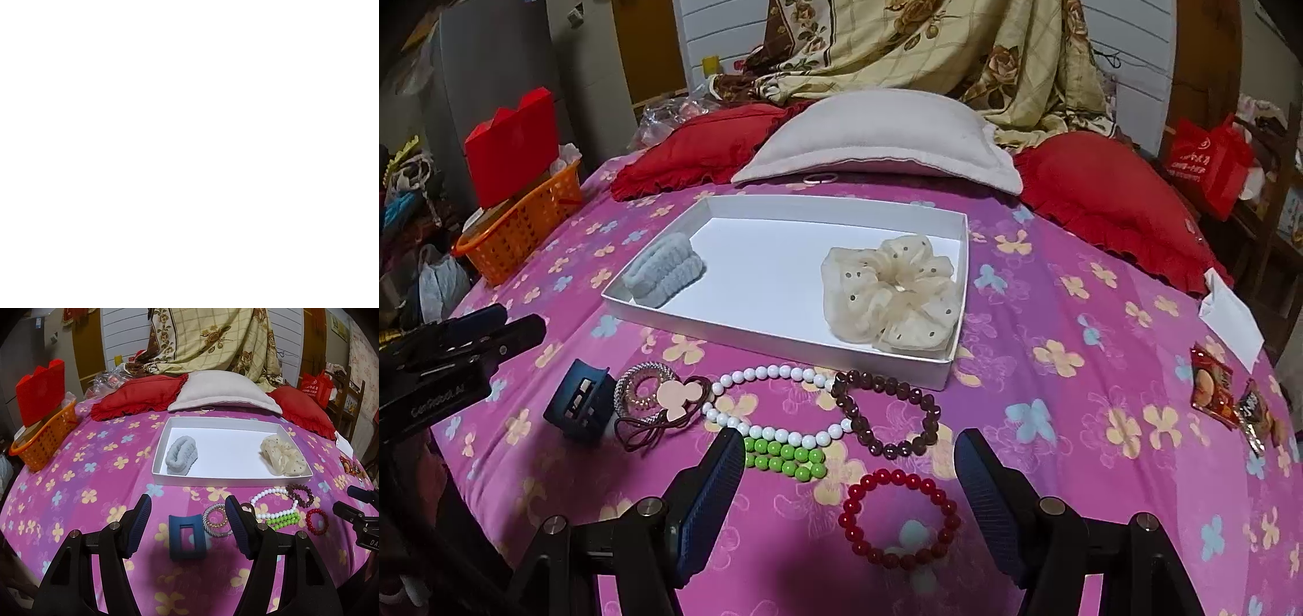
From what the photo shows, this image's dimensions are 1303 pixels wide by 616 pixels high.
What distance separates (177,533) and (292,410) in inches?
24.11

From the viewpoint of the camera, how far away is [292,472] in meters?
0.258

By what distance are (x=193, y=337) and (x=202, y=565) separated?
1.140 m

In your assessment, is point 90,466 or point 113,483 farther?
point 90,466

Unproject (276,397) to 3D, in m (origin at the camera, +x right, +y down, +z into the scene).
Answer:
(0.411, -0.304, 0.536)

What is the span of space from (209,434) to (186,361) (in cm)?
75.4

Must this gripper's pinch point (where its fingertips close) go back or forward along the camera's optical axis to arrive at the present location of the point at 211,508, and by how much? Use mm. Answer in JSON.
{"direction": "forward", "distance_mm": 86}

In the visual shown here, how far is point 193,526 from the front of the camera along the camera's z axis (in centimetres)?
18.9

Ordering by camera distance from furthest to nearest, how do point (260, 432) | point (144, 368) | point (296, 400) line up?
1. point (144, 368)
2. point (296, 400)
3. point (260, 432)

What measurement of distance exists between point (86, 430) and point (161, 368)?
601 millimetres

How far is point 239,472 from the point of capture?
11.25 inches

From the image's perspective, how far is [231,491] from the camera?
25.6 cm

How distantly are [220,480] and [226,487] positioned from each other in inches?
1.15

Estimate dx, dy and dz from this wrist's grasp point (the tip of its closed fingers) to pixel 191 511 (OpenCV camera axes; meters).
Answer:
(0.007, 0.045, 0.100)

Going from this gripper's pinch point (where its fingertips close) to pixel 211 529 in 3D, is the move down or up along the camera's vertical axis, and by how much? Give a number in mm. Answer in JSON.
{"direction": "down", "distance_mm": 66}

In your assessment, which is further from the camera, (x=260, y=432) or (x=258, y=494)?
(x=260, y=432)

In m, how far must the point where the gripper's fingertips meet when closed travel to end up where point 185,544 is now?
0.104

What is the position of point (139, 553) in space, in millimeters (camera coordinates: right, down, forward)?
(-71, 133, 178)

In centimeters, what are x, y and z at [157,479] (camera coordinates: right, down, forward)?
(-5.4, 2.9, 25.6)

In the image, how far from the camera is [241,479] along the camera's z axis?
0.236 metres

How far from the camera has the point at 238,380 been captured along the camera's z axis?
1.556 ft

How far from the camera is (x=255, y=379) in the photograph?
87.9 centimetres

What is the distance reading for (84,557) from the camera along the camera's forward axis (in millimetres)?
52

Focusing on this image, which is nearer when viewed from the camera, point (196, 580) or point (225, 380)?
point (196, 580)

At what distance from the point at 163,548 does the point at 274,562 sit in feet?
0.581

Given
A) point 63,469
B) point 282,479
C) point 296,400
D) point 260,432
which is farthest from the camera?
point 296,400

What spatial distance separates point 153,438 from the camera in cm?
36.9
